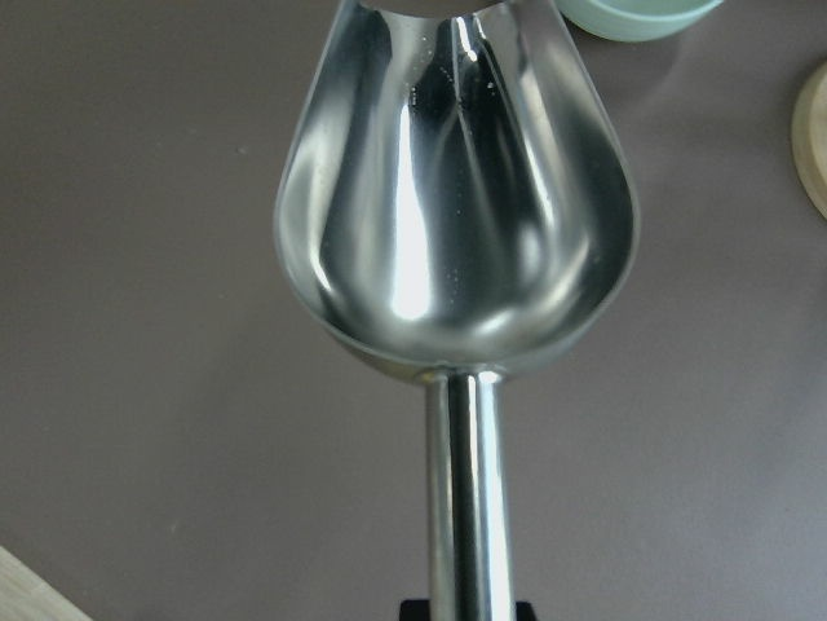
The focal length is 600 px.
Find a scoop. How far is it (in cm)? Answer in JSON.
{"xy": [458, 214], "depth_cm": 15.7}
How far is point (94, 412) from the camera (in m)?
0.35
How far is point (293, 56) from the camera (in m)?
0.40
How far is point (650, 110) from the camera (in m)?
0.39
